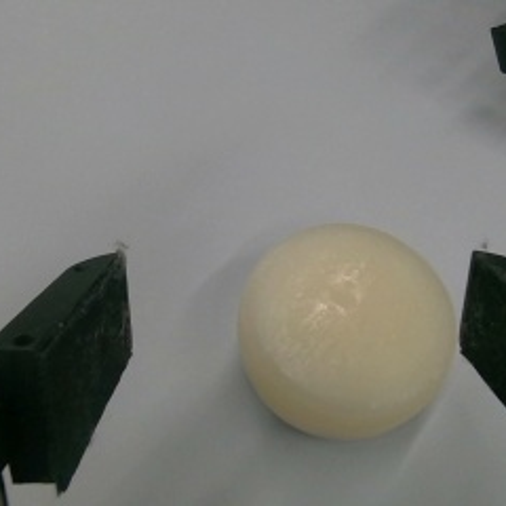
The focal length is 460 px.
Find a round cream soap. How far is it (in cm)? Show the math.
Position in the image: (346, 310)
Endpoints: (267, 255), (421, 408)
Apparent span = sqrt((421 - 267)^2 + (408 - 255)^2) = 217 px
True span: about 6.4 cm
Distance from the camera = focal length * true span / apparent span = 460 * 6.4 / 217 = 13.6 cm
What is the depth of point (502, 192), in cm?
20.7
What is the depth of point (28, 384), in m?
0.066
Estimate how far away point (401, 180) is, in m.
0.210
